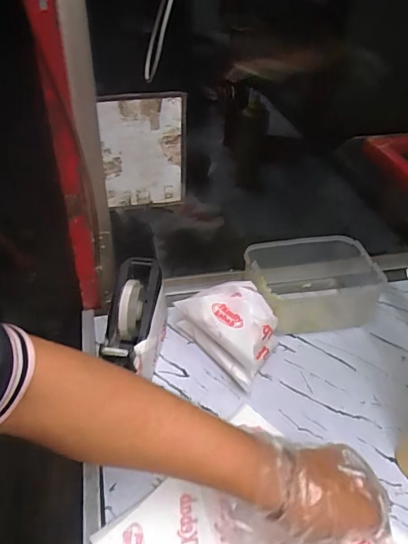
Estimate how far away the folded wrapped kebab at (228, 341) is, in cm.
64.0
